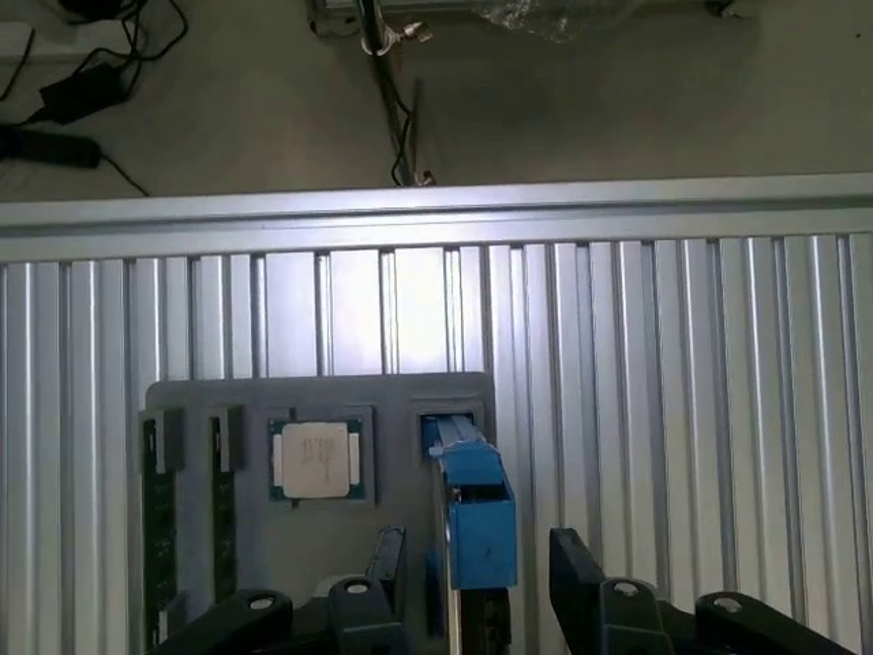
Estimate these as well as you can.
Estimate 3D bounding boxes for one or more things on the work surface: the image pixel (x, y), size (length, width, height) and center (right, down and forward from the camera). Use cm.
gray plastic tray: [289, 549]; [19.9, 14.4, 3.2]; [-6.9, 10.0, 30.2] cm

